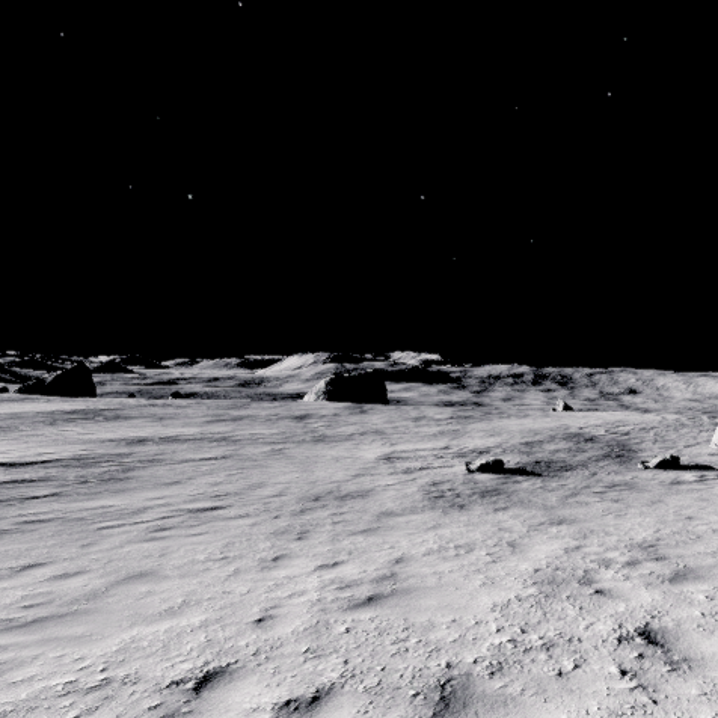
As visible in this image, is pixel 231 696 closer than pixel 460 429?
Yes

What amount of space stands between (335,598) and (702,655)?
4.07m

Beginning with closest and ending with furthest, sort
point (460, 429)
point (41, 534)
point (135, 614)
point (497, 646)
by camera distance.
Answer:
1. point (497, 646)
2. point (135, 614)
3. point (41, 534)
4. point (460, 429)

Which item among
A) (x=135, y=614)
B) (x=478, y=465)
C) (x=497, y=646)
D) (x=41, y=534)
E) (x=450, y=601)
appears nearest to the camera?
(x=497, y=646)

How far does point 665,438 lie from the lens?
96.7ft

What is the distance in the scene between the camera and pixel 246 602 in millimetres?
6599

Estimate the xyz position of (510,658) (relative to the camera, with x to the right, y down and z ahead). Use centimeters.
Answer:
(139, 273, 444)

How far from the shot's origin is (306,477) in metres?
18.0

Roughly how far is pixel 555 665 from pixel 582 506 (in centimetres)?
901

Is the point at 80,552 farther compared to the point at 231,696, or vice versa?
the point at 80,552

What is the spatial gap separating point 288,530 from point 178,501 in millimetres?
4946

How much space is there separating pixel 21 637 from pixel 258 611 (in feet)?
8.53

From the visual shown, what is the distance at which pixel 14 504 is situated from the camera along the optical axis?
1396 cm

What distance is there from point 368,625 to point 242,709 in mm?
1796

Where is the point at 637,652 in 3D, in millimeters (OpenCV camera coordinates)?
(2503, 2640, 4301)

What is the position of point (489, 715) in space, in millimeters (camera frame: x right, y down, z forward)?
(966, 2618, 3606)

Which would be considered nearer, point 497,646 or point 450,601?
point 497,646

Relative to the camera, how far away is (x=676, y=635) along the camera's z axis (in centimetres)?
455

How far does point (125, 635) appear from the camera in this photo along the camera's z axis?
579 cm

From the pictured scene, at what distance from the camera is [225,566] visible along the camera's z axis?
828 cm

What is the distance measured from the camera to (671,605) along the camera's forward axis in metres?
5.30

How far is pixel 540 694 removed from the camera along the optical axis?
3802 mm

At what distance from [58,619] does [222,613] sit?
202 cm
